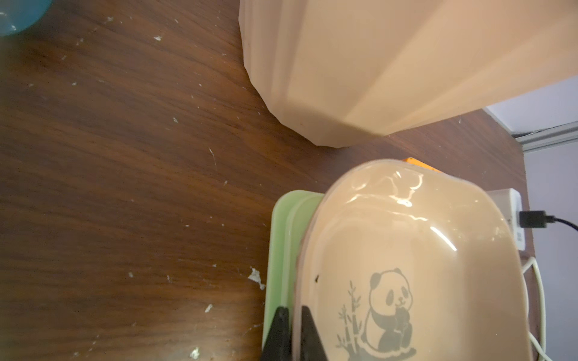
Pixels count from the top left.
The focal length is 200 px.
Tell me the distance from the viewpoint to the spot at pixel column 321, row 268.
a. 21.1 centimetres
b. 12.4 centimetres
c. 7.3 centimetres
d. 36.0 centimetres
b
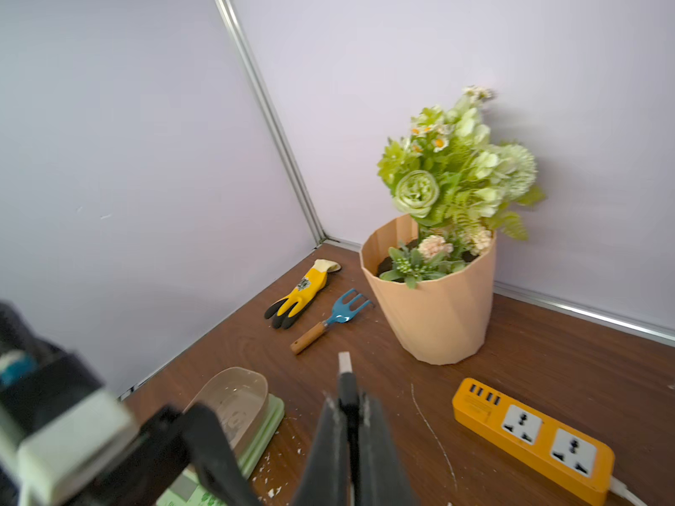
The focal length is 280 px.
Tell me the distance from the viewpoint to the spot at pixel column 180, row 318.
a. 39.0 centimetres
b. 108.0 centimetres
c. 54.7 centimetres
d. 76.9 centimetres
d
